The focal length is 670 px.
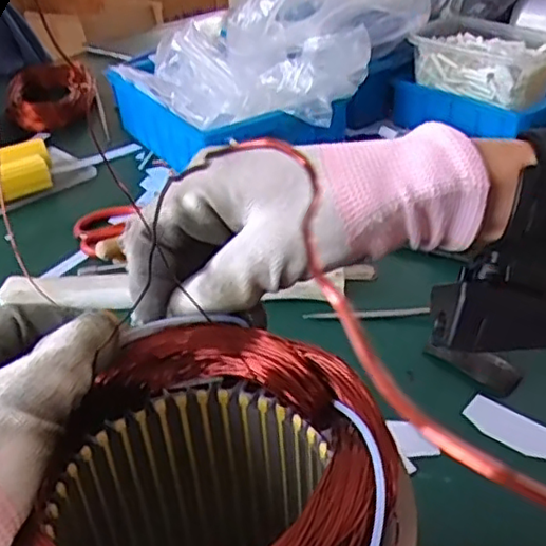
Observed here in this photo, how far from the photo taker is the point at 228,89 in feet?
2.30

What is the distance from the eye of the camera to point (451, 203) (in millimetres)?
263

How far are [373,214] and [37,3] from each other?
274.1cm

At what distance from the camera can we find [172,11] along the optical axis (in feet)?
8.77

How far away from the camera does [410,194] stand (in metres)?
0.26

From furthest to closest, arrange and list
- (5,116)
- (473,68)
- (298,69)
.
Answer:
(5,116) > (473,68) > (298,69)

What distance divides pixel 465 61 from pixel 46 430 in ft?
2.25

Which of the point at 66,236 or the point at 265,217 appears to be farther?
the point at 66,236

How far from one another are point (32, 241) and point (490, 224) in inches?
21.13

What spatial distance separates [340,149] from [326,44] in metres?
0.52

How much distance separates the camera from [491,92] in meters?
0.76

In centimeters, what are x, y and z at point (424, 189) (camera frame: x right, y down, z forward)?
(5.8, -3.2, 25.9)

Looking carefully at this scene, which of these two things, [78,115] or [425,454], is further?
[78,115]

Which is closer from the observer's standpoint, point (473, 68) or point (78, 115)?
point (473, 68)

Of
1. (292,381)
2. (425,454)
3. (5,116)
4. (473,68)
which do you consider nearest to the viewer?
(292,381)

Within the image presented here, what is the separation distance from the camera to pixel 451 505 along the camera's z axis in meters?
0.41

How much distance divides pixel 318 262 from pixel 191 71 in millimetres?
501

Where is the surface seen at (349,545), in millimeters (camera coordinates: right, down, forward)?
(23, 81, 200)

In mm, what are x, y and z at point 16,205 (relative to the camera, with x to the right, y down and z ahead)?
(-286, -75, 758)

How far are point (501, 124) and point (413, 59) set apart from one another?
5.23 inches

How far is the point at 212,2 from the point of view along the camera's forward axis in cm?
269.8

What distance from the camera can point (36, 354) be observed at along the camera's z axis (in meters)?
0.23

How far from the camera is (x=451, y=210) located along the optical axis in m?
0.27
